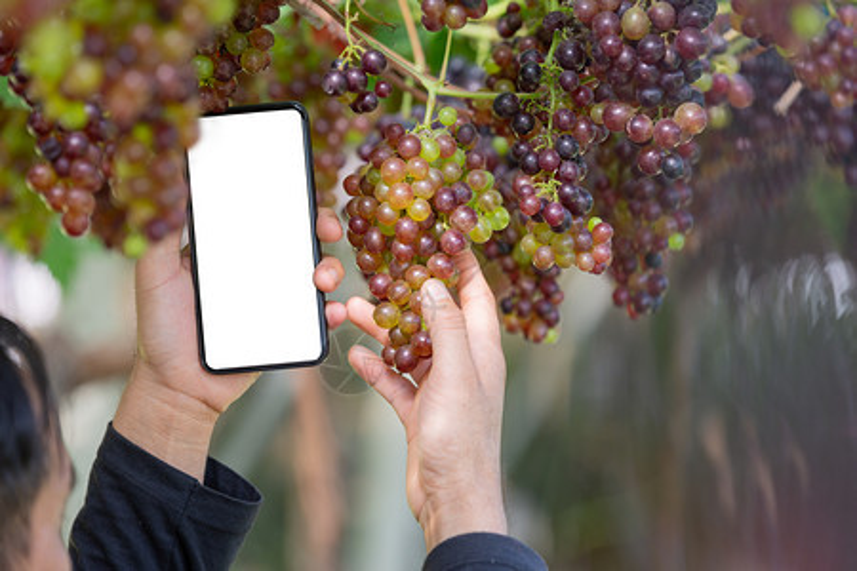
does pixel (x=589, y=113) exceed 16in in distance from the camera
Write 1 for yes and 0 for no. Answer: 1
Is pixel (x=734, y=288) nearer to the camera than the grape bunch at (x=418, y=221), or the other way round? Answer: the grape bunch at (x=418, y=221)
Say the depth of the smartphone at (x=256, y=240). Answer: 28.6in
